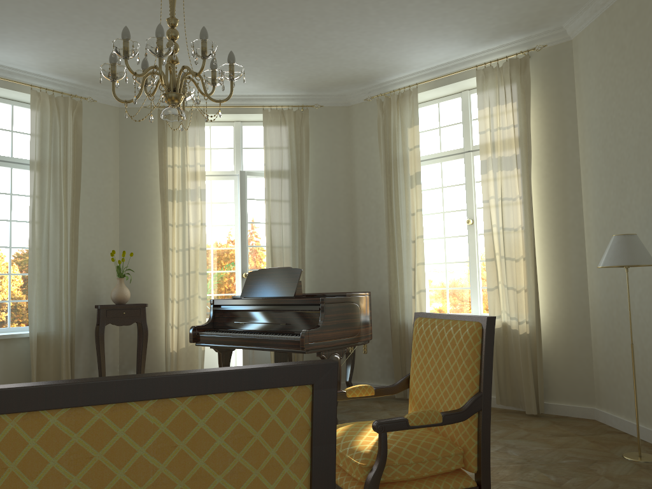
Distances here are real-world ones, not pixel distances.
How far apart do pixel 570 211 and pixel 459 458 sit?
353 centimetres

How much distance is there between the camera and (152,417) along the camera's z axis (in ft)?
3.24

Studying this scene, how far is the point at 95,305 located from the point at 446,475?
16.2 feet

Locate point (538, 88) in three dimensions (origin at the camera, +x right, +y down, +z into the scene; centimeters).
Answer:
(206, -152, 549)

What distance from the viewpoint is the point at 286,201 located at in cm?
673

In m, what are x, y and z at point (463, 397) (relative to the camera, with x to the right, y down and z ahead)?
(0.61, 0.67, 2.49)

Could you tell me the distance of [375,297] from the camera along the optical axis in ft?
21.8

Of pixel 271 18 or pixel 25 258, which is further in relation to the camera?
pixel 25 258

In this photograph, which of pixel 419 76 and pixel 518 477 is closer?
pixel 518 477

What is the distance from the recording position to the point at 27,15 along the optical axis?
15.7 ft

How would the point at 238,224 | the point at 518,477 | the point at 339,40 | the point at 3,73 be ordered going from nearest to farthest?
1. the point at 518,477
2. the point at 339,40
3. the point at 3,73
4. the point at 238,224

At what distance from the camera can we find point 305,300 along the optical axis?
4739mm

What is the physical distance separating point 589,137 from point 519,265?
1.30 m

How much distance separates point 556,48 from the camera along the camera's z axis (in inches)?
212

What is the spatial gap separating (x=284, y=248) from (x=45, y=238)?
8.43 feet

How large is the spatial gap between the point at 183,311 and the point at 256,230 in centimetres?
130

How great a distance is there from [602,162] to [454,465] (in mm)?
3465

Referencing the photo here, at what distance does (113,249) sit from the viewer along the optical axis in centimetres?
666

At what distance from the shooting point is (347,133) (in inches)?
276

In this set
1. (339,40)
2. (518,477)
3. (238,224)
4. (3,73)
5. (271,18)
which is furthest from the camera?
(238,224)

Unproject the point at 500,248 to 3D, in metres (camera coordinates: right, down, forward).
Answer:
(1.70, 0.03, 5.52)

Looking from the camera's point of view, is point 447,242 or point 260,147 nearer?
point 447,242

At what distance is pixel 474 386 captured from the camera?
2451mm
